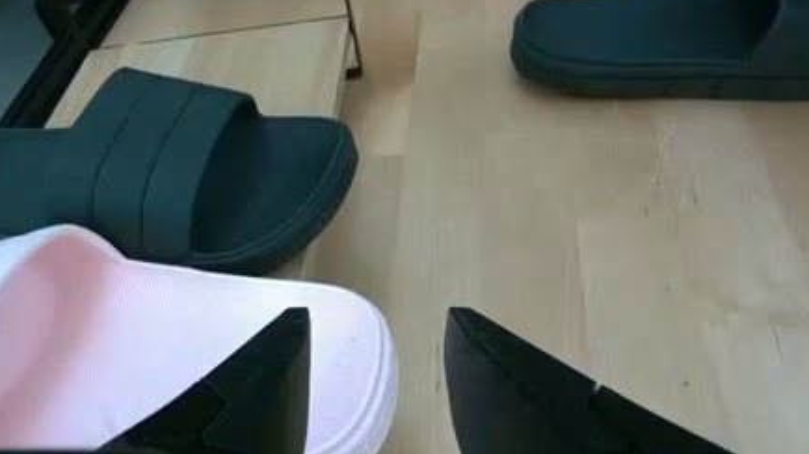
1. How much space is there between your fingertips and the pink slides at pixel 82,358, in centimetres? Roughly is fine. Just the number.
17
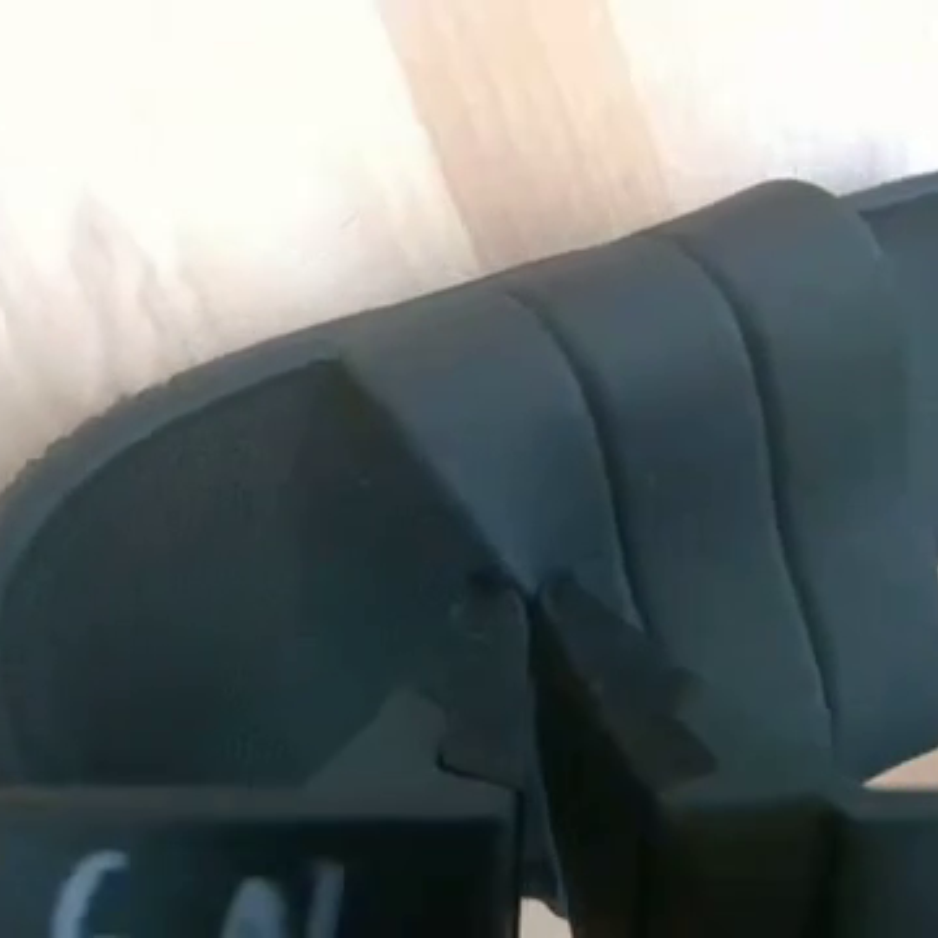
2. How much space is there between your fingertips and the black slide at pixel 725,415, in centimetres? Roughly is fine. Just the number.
4
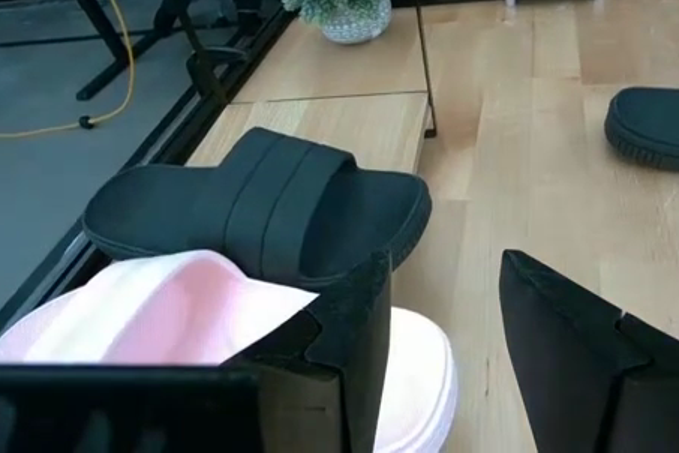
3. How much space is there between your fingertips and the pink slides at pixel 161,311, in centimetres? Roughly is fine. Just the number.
18
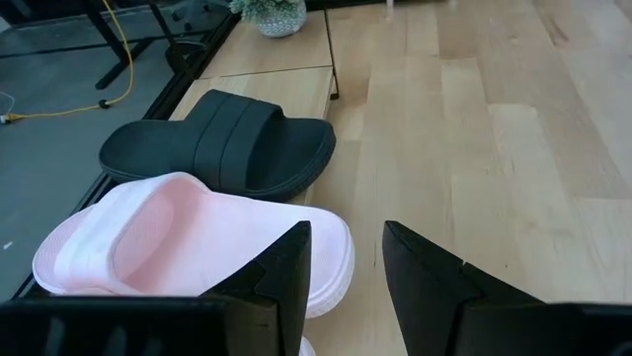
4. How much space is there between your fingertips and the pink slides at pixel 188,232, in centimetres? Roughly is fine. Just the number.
18
